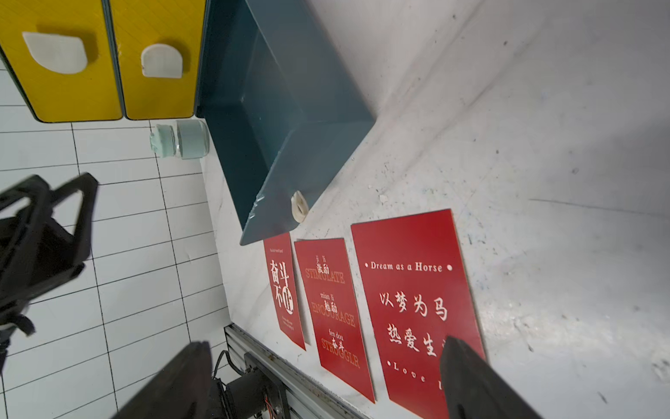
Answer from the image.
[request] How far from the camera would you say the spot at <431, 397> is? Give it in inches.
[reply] 8.4 in
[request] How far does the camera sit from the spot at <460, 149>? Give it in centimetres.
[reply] 16.4 cm
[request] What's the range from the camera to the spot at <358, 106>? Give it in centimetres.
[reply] 20.8 cm
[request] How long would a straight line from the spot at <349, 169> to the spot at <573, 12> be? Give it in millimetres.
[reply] 162 mm
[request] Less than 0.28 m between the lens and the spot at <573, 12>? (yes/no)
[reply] yes
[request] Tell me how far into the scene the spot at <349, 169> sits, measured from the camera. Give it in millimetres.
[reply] 247 mm
